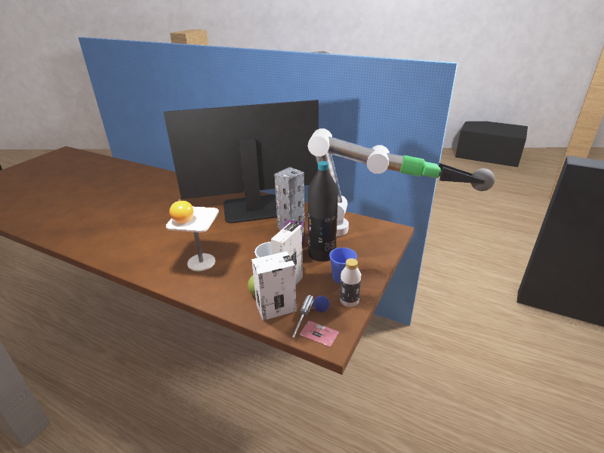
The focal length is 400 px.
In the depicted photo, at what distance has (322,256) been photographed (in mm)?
1232

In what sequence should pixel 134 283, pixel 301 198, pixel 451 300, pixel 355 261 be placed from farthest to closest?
pixel 451 300, pixel 301 198, pixel 134 283, pixel 355 261

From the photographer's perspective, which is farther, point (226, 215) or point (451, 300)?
point (451, 300)

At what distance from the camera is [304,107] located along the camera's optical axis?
1.359 m

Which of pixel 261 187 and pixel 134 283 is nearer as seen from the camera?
pixel 134 283

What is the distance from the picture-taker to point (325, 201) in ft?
3.706

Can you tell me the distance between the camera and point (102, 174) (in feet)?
5.958

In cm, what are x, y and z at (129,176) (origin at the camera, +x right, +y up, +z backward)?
(-77.6, 22.6, -179.7)

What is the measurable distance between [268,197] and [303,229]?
33.4 centimetres

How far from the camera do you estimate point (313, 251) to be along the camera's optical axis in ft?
4.053

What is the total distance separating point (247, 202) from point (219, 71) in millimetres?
689

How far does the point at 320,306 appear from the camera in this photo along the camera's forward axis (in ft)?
3.391

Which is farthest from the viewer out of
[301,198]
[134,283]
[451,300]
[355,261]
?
[451,300]

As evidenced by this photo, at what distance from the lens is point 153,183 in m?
1.728

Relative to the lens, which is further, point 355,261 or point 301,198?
point 301,198

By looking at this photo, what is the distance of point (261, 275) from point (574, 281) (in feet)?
5.571

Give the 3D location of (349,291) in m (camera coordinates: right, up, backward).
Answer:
(0.123, -0.169, -1.045)

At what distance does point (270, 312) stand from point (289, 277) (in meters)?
0.113

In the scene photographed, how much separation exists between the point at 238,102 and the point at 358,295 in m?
1.137

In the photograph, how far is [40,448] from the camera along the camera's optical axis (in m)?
1.498

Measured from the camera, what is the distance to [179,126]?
51.31 inches

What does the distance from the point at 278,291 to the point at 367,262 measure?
1.163ft

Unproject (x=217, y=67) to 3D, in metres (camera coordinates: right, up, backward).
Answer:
(-0.375, 0.702, -1.766)
